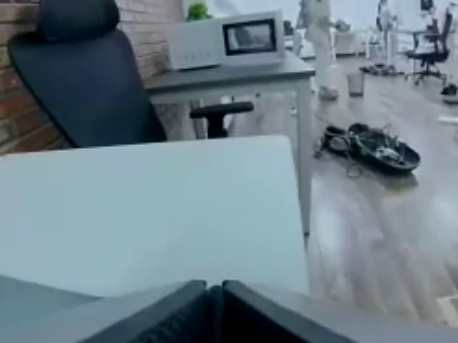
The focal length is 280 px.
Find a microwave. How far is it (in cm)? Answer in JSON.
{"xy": [245, 38], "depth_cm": 138.2}
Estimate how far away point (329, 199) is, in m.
1.502
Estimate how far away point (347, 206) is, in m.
1.406
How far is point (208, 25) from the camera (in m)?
1.407
